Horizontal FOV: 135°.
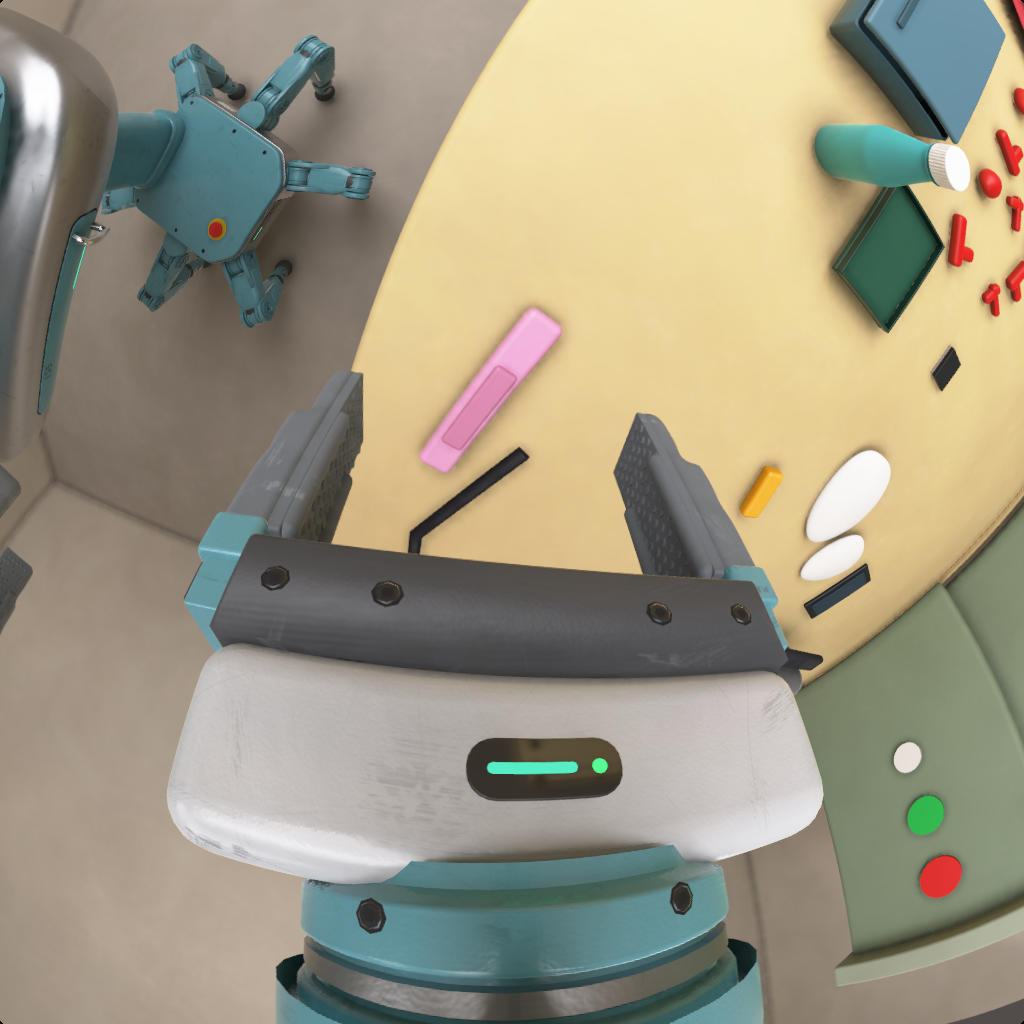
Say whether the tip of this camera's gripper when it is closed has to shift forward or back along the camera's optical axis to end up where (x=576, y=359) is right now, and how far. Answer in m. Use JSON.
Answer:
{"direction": "forward", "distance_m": 0.203}

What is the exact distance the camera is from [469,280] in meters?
0.305

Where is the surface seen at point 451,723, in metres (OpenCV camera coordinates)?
(-0.007, 0.025, 0.048)

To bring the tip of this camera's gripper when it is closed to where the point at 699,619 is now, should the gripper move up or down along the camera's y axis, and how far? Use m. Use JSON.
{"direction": "down", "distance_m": 0.049}

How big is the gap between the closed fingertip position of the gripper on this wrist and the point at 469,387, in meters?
0.223

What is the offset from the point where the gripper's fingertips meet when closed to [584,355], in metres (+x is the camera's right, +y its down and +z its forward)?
(0.067, -0.102, 0.201)

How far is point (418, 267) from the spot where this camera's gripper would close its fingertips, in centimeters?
22.5

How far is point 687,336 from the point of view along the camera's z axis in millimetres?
337

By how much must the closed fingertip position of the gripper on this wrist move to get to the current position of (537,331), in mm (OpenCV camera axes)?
(25, -111, 172)

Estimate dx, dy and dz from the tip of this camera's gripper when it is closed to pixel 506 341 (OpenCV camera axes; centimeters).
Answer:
(0.1, -10.5, 18.0)

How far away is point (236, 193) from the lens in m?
0.552

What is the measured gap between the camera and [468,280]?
305mm

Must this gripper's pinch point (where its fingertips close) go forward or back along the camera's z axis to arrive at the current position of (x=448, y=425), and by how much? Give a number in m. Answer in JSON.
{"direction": "forward", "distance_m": 0.228}

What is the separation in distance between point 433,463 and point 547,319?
0.559 feet

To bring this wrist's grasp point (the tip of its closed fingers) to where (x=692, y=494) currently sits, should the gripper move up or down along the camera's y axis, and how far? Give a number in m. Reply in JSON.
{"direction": "down", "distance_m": 0.026}

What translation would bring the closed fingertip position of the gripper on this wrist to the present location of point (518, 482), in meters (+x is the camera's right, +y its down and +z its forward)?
(0.012, 0.001, 0.291)

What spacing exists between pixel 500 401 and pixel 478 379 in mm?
28

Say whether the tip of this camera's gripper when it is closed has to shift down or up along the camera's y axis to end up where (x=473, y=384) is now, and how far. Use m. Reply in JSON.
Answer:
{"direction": "up", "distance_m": 0.076}

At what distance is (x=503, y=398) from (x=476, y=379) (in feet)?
0.094

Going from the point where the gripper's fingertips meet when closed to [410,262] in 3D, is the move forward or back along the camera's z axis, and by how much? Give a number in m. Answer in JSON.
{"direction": "forward", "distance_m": 0.142}
